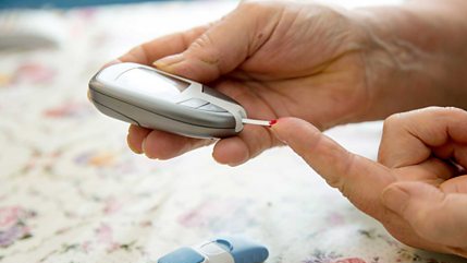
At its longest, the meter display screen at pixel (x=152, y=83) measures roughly 0.038 metres.
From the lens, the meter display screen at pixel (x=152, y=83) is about 0.545 metres away.
